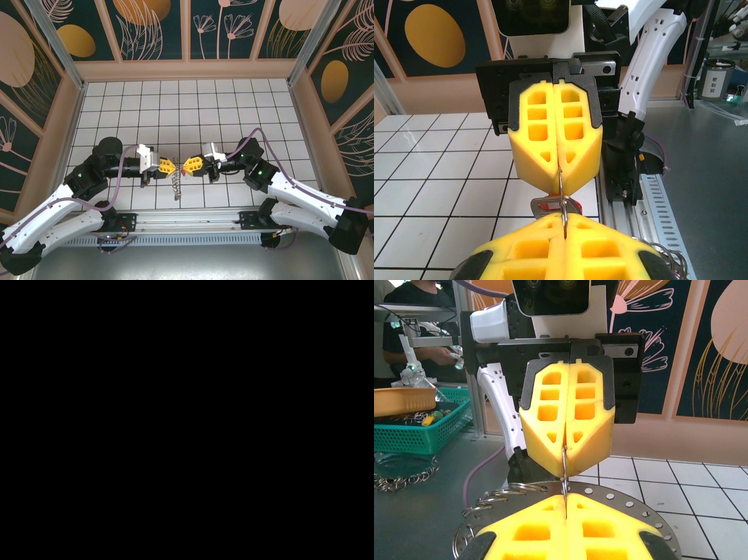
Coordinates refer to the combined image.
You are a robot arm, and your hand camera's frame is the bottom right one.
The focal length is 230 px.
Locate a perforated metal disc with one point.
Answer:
(639, 510)

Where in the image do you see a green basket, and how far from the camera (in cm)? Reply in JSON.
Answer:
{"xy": [415, 429], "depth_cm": 59.5}

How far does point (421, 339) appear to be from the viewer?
2.307ft

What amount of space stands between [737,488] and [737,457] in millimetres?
190

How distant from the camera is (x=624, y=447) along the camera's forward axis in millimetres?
745

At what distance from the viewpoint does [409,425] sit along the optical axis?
0.624m

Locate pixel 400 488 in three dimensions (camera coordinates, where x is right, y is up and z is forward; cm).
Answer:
(-37.6, -15.3, 53.4)

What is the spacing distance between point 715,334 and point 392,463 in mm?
918

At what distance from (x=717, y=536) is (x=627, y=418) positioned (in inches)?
16.58

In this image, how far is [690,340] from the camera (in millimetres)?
604

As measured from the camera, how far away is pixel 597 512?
7.3 centimetres

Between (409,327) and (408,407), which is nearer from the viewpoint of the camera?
(408,407)

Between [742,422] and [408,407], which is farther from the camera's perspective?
[742,422]

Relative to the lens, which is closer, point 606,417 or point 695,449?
point 606,417

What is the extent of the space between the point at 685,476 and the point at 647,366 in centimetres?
31.5

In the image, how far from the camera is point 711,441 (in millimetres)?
704

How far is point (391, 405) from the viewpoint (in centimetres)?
58.8

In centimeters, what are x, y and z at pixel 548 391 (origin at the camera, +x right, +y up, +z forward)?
(-0.7, 1.8, 13.1)

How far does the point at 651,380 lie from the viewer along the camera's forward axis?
0.660 m
